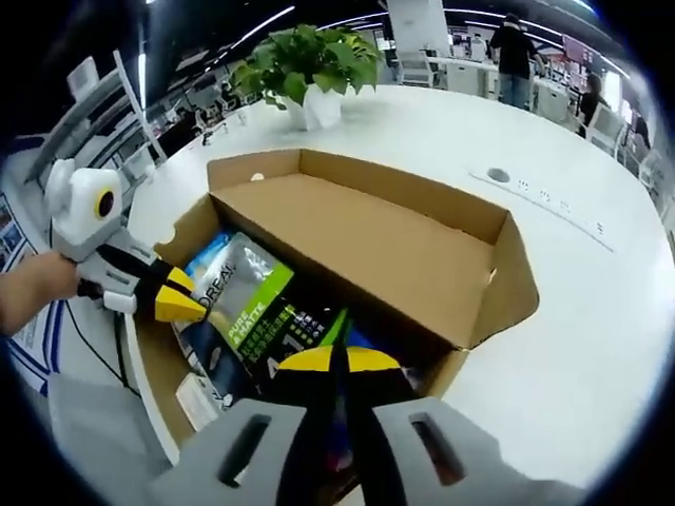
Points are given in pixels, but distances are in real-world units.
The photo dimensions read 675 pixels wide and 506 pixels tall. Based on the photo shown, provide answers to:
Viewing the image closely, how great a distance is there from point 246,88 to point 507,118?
71.5 centimetres

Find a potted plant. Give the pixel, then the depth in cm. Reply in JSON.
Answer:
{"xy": [306, 59], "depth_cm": 34.4}

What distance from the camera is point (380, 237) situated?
16.8 cm

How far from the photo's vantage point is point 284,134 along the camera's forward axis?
564 millimetres

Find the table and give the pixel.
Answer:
(558,337)

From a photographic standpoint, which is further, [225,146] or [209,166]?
[225,146]

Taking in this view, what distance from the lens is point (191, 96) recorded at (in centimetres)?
392.9

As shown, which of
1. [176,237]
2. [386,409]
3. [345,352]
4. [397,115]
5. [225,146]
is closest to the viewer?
[386,409]

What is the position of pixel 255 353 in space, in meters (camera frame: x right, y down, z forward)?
(-0.058, 0.073, 0.136)

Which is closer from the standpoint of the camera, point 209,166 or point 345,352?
point 345,352

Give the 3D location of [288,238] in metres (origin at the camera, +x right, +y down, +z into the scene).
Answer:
(-0.034, -0.007, 0.150)

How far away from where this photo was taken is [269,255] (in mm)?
172

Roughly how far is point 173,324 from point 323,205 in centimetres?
22.1

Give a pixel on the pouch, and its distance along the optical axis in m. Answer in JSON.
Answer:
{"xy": [248, 306], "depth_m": 0.154}

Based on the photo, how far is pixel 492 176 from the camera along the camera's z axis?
27.1 centimetres

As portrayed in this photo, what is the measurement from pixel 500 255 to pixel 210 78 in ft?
23.076

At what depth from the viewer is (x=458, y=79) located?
1.811m

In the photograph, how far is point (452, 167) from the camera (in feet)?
0.993

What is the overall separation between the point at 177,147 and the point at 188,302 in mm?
2665

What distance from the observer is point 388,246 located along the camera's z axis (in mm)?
158
